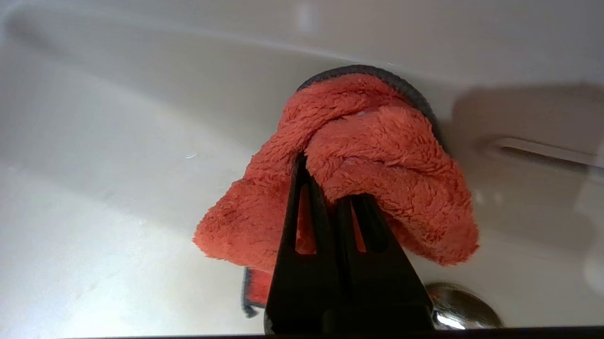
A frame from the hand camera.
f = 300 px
1. What's the range from the camera to point (343, 60)? A rough figure will do.
Close to 7 inches.
2. What's the range from the camera to point (540, 153)? A rough figure will do.
Close to 7 inches.
3. Let me check the distance from point (343, 60) to point (540, 153). A rough figure will do.
Approximately 5 inches.
